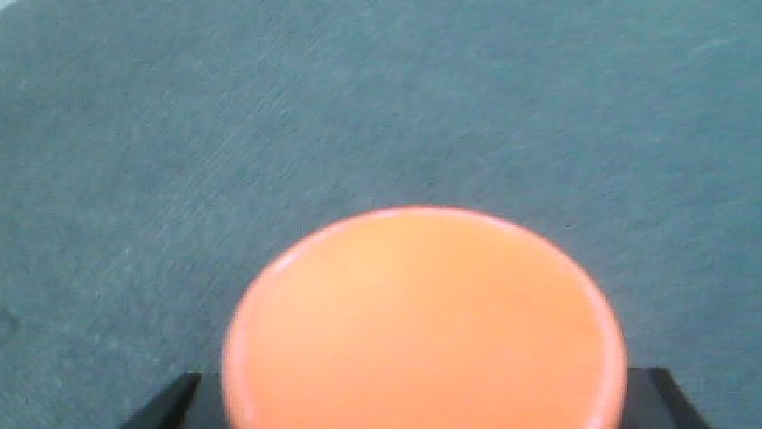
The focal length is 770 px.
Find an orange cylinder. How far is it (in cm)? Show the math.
Position in the image: (423, 367)
Endpoints: (227, 408), (621, 408)
Apparent size = 621 - 227 = 394 px
Actual size ≈ 4.1 cm
Distance = focal length × actual size / apparent size = 770 × 4.1 / 394 = 8.0 cm
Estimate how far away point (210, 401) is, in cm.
9.7
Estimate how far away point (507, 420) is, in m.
0.078
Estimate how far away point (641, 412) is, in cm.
9.5
